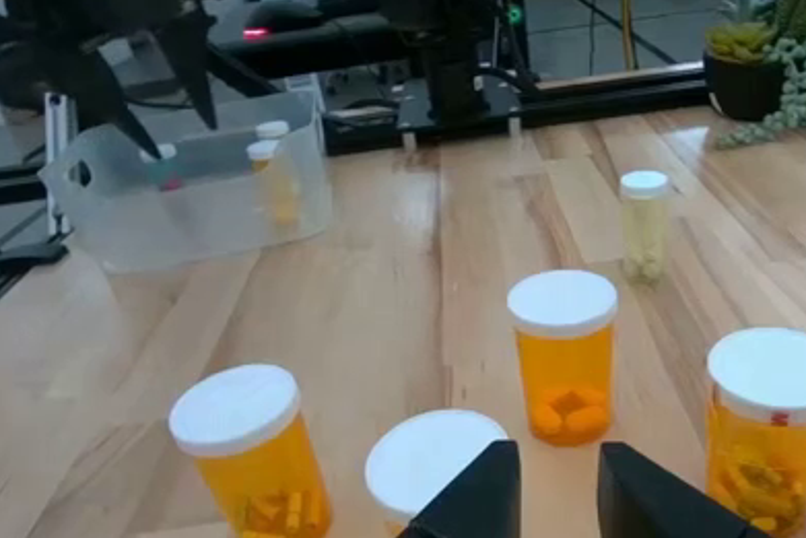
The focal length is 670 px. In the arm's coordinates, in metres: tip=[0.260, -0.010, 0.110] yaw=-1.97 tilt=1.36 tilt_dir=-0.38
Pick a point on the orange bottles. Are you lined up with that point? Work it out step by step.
Orange bottles: at (565, 357)
Where the gripper would land, going straight down: below the image
Error right in the image ≈ 0.007 m
Error up in the image ≈ 0.145 m
Image right, in the arm's axes = (cos(yaw), sin(yaw)) = (cos(-1.97), sin(-1.97)) = (-0.389, -0.921)
Image up, in the arm's axes = (-sin(yaw), cos(yaw)) = (0.921, -0.389)
Move = error right × image right + error up × image up = 0.007 × (-0.389, -0.921) + 0.145 × (0.921, -0.389) = (0.131, -0.063) m
New position = tip + move = (0.260, -0.010) + (0.131, -0.063) = (0.391, -0.073) m
Length of the move = √(0.131² + (-0.063)²) = 0.145 m
Lined up (within 0.02 m)? 0.145 ≥ 0.02, so no
